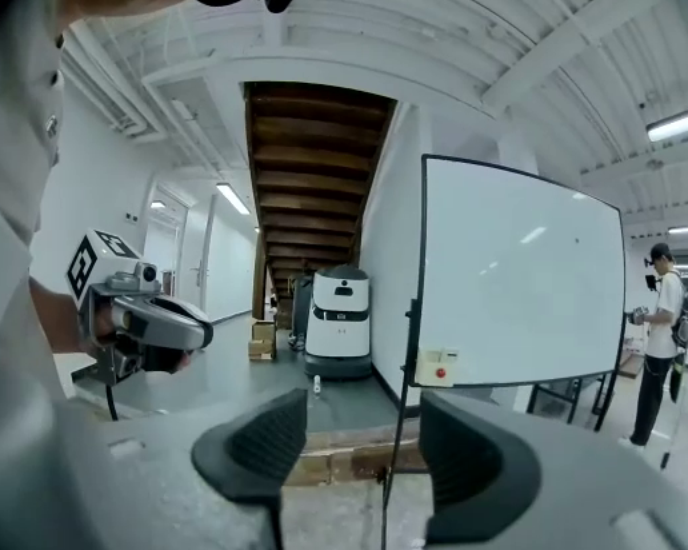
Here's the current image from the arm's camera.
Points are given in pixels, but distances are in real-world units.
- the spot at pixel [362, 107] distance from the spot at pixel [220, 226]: 3.50 m.
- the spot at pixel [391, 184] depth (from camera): 1.82 m.
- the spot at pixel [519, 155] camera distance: 1.22 m.
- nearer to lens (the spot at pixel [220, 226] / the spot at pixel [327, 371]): The spot at pixel [327, 371].
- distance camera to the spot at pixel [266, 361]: 2.13 m.
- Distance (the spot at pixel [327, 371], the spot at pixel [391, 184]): 1.85 m.
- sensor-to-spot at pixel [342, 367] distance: 1.73 m.
